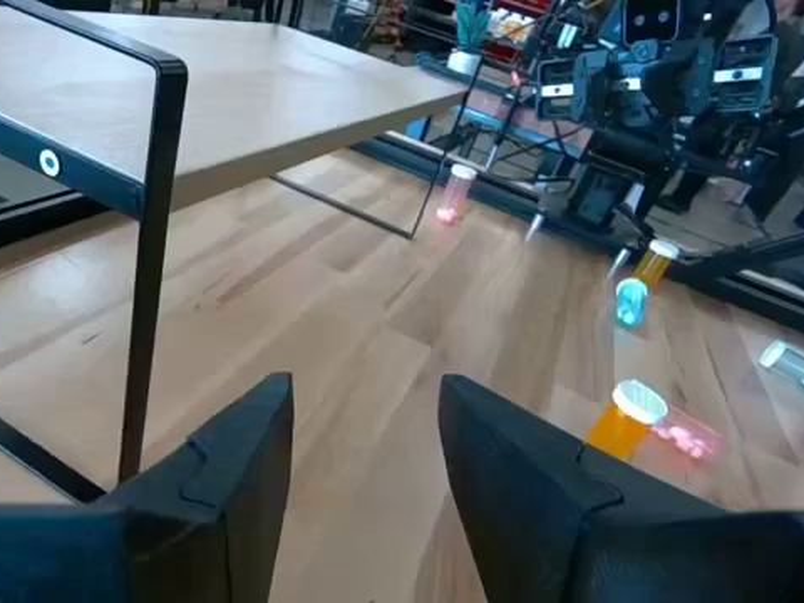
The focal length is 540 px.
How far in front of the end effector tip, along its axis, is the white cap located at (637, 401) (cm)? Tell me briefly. The white cap located at (637, 401): 15.4 cm.
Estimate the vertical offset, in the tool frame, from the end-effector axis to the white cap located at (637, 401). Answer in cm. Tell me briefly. Estimate: 8.8 cm down.
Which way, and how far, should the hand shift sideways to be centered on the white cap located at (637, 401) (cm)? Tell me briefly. 15.3 cm to the right, more or less.
